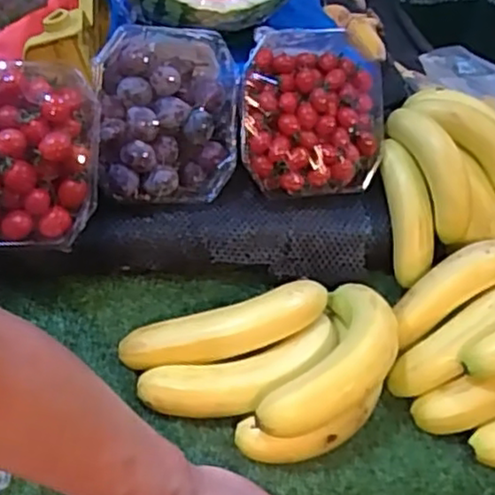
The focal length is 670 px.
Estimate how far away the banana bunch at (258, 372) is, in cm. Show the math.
Opposite edges: (138, 397), (397, 320)
True size: about 21.0 cm
Size in pixels = sqrt((397 - 138)^2 + (397 - 320)^2) = 270 px
Distance from the camera = focal length * true size / size in pixels = 670 * 21.0 / 270 = 52.1 cm
